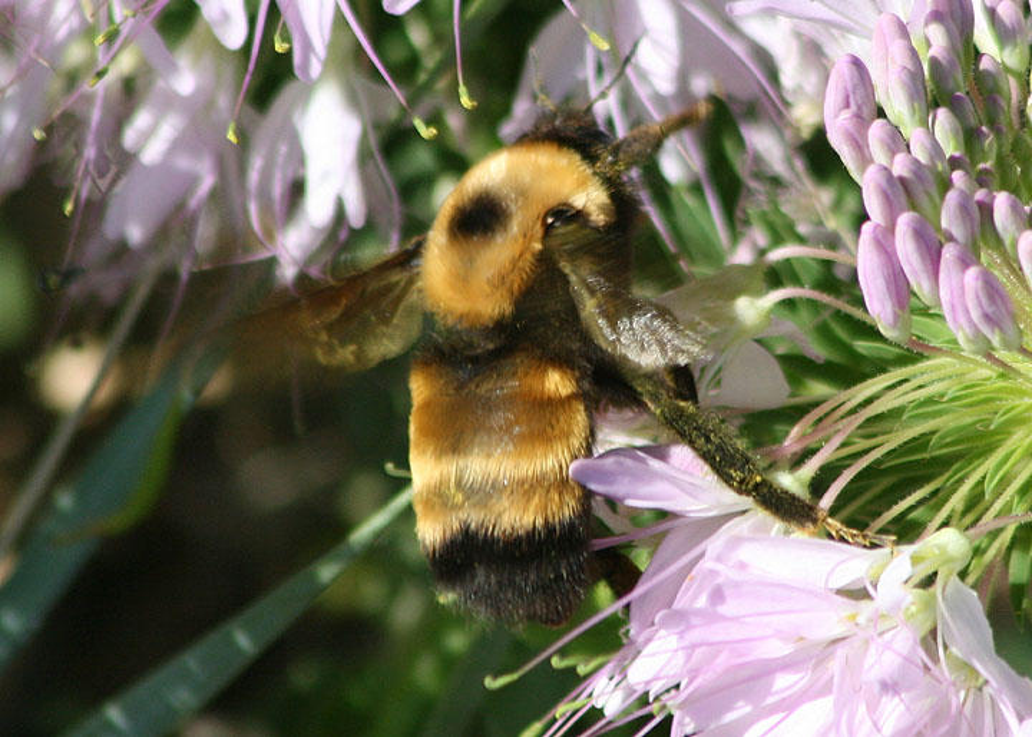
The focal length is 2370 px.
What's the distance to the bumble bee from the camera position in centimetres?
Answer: 8.2 centimetres
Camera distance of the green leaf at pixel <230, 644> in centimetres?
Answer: 9.9 centimetres
